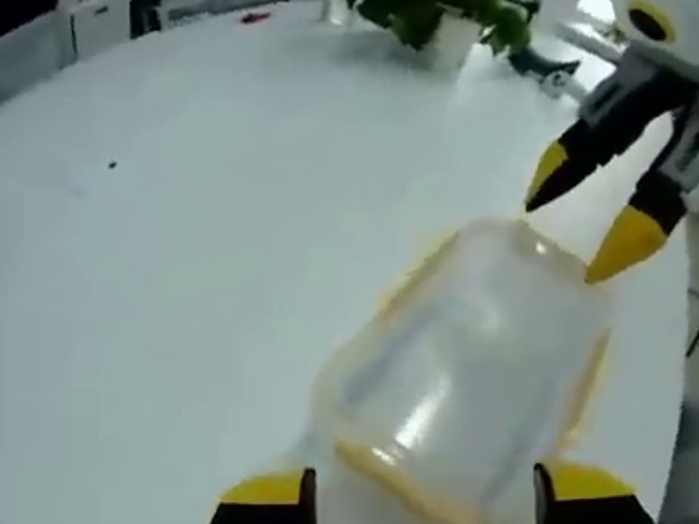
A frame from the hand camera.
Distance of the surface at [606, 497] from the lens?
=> ~6.5 centimetres
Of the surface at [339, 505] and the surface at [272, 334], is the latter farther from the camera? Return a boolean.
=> true
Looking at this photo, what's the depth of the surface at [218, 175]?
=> ~35.6 centimetres
